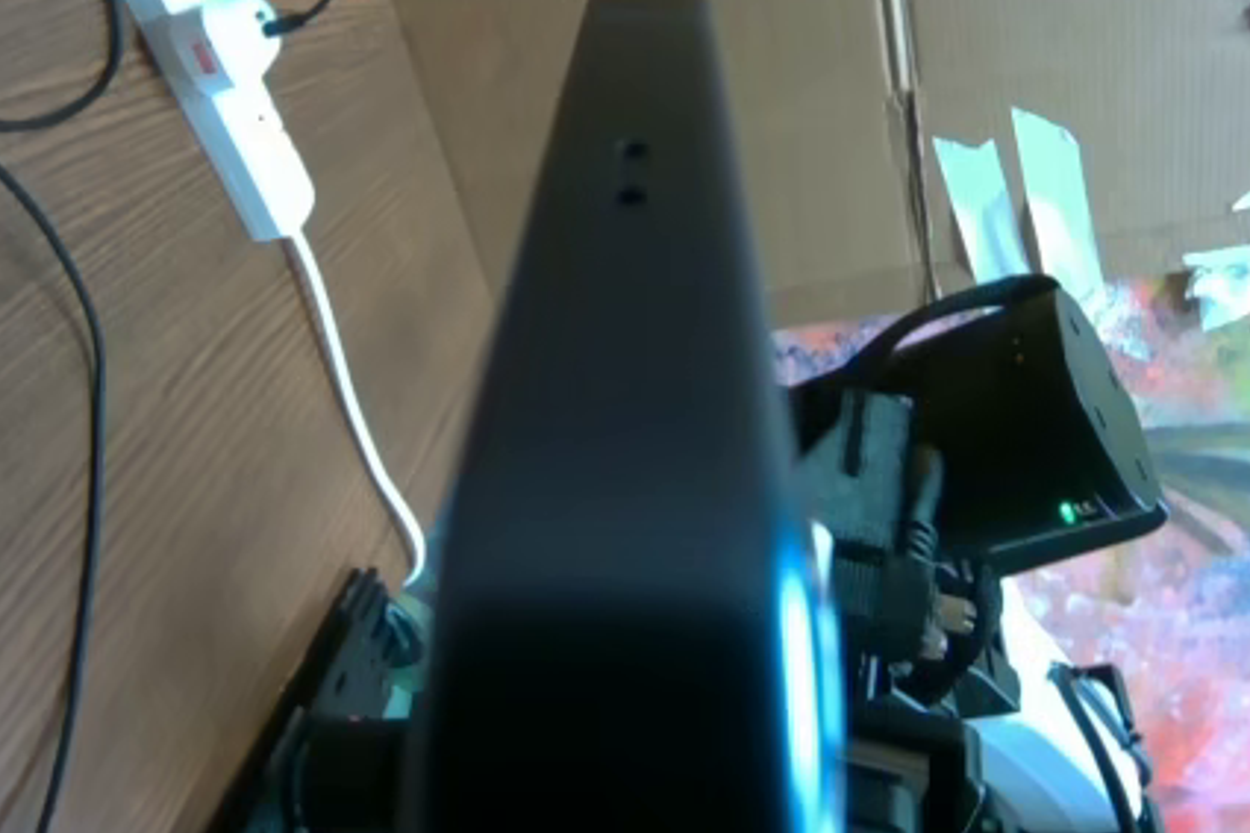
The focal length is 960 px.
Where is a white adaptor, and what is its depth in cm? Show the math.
Pixel: (198, 22)
Opposite edges: (171, 91), (270, 37)
Size in pixels = sqrt((270 - 171)^2 + (91 - 37)^2) = 113 px
Real size ≈ 6.6 cm
Distance = focal length * real size / size in pixels = 960 * 6.6 / 113 = 56.1 cm
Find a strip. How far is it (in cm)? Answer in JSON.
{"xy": [969, 163], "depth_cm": 87.3}
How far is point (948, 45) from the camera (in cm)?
82.6
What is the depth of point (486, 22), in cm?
88.1
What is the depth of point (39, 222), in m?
0.455
